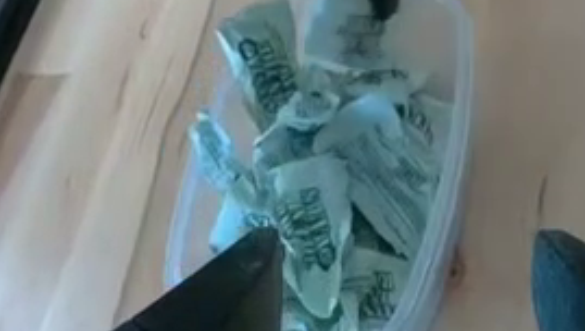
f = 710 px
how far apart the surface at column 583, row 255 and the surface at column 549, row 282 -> That's roughly 0.007 meters.
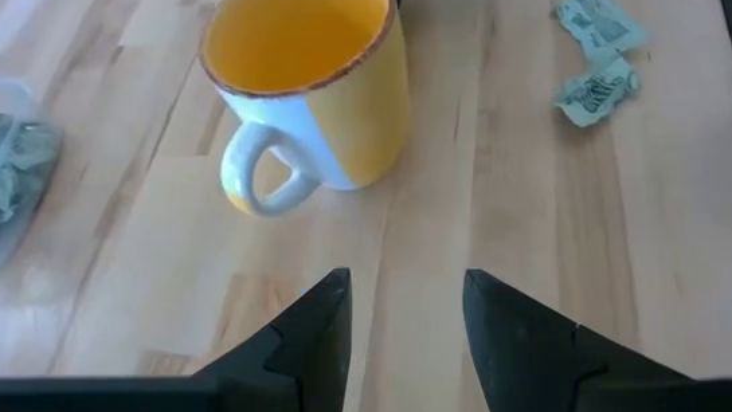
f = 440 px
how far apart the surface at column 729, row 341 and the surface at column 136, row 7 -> That's roughly 0.489 meters.
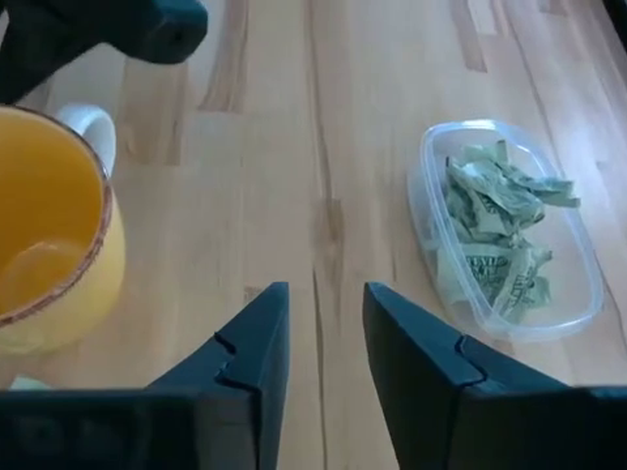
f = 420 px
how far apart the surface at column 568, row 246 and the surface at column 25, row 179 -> That's roughly 0.313 meters.
